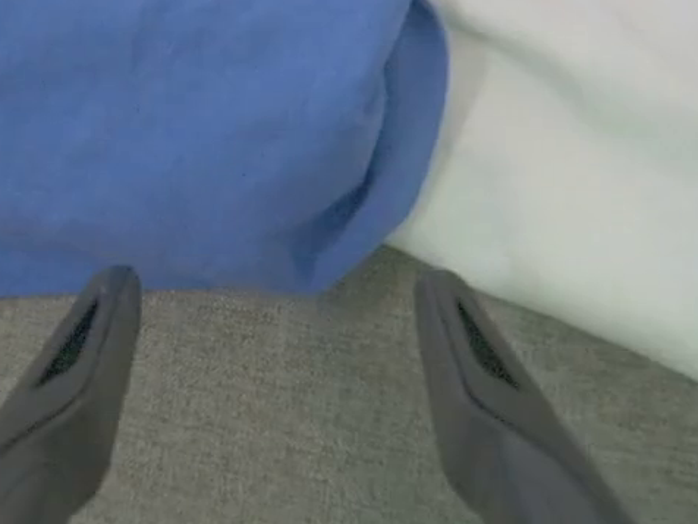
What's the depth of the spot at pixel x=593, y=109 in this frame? It's roughly 13.7 centimetres from the lens.
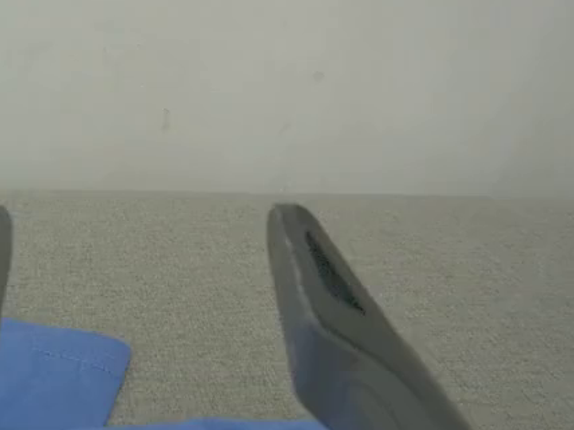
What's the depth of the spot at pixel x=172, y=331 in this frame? It's roughly 29.3 centimetres from the lens.
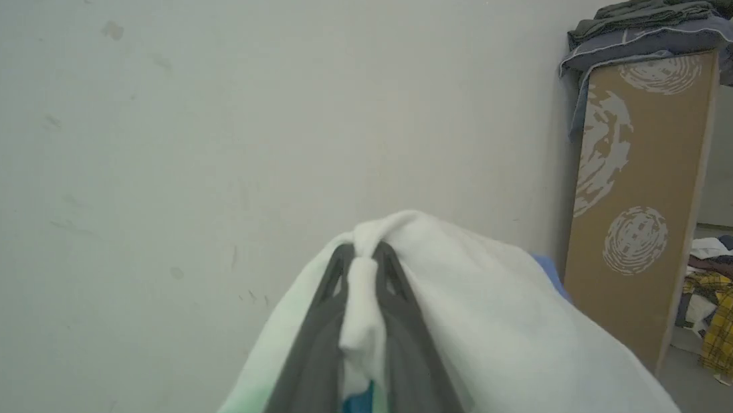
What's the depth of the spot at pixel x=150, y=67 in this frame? It's roughly 33.0 centimetres from the lens.
